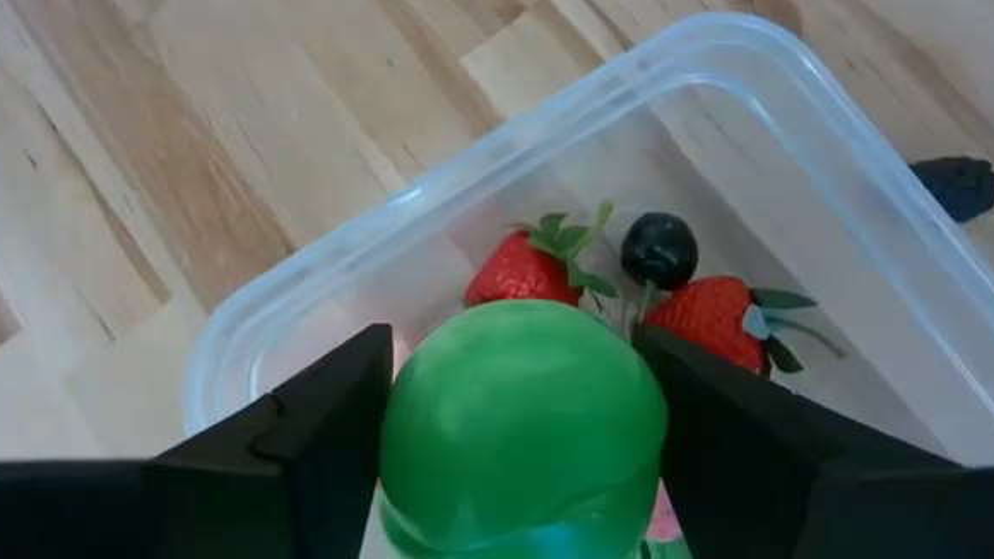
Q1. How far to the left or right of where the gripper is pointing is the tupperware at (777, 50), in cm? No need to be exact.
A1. right by 10 centimetres

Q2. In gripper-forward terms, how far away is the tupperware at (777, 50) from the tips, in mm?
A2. 122 millimetres

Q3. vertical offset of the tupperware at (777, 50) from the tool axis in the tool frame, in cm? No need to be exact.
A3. up by 6 centimetres

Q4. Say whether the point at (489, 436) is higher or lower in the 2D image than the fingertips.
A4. lower

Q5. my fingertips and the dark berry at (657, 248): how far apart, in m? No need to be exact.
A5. 0.08 metres

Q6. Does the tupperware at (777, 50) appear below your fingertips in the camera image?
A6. no

